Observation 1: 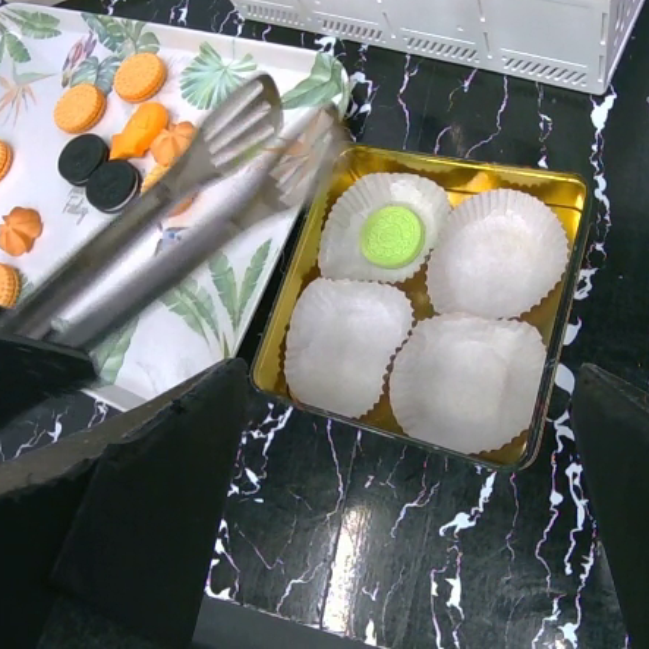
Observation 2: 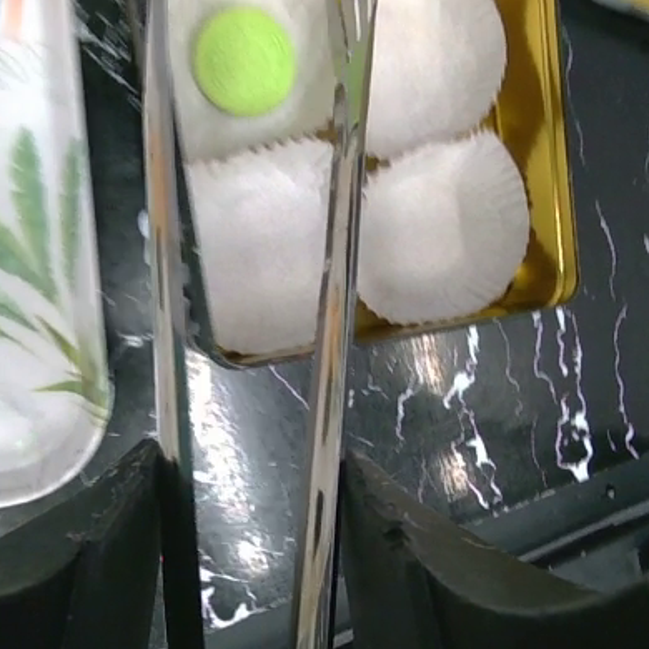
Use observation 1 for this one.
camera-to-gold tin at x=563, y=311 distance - 31.2 centimetres
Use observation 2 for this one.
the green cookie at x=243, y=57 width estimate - 4.5 centimetres
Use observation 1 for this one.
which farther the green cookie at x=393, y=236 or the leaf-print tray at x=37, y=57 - The leaf-print tray
